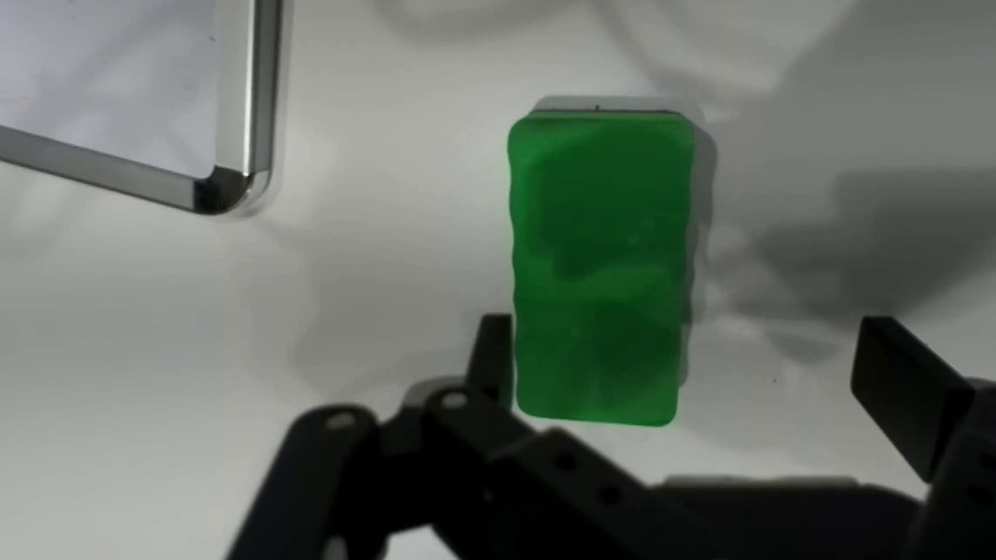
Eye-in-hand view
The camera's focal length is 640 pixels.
Question: What's the camera depth reading for the duster?
(A) 20.1 cm
(B) 12.2 cm
(C) 7.5 cm
(D) 32.9 cm
Answer: A

Question: I'm about to grab the duster. How wide is it?
(A) 5.5 cm
(B) 11.3 cm
(C) 2.6 cm
(D) 1.3 cm
Answer: A

